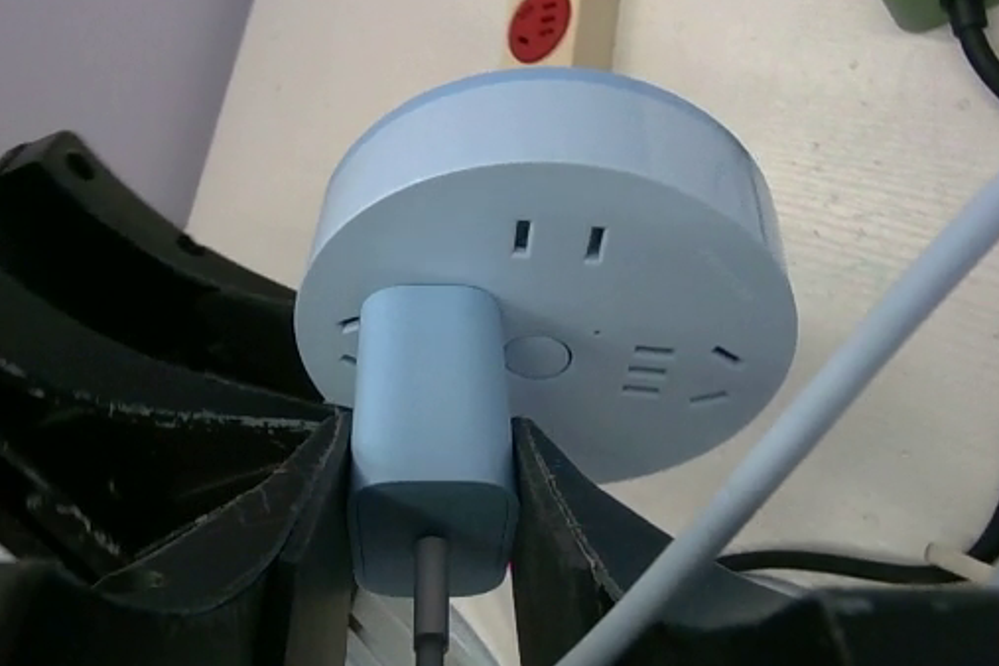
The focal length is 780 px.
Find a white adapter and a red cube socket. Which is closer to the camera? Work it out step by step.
White adapter: pixel (594, 209), depth ≈ 13.1 cm
Red cube socket: pixel (540, 18), depth ≈ 36.1 cm
Comparison: 13.1 < 36.1
Closer to the camera: white adapter
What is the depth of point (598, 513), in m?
0.098
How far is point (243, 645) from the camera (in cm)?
6.7
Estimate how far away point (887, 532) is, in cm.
26.1
